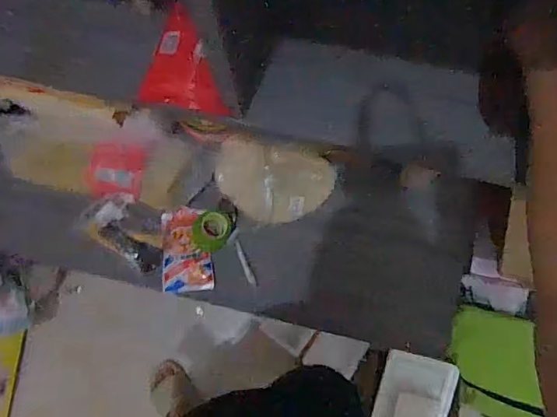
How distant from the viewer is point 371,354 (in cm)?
111.4

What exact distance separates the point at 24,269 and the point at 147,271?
0.57 metres

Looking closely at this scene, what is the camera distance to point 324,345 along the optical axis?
45.28 inches

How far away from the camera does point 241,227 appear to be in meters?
0.89

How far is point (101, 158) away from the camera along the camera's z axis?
86.7 cm

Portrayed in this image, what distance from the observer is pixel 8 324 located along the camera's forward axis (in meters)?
1.24

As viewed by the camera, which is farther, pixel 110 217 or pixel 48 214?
pixel 48 214

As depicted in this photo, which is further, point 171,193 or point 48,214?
point 48,214

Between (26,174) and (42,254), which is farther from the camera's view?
(42,254)

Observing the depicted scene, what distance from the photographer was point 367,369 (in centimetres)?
111.0

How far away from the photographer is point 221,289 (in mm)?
890

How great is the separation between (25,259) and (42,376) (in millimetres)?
398

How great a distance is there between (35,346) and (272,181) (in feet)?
3.10

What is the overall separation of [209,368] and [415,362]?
60.1cm

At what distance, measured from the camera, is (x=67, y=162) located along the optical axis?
3.223 ft

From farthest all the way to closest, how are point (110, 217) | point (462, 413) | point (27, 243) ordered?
point (27, 243) → point (462, 413) → point (110, 217)

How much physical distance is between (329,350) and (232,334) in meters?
0.31

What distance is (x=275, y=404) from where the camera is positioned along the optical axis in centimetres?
76.9

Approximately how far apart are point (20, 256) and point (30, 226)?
85 millimetres

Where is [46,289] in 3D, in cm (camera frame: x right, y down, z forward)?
(-66.2, 23.0, 129.3)

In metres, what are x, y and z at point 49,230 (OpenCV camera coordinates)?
(-0.638, 0.062, 1.264)

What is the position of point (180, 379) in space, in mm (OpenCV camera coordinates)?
(-285, 494, 1313)

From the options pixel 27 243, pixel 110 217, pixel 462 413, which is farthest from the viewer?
pixel 27 243
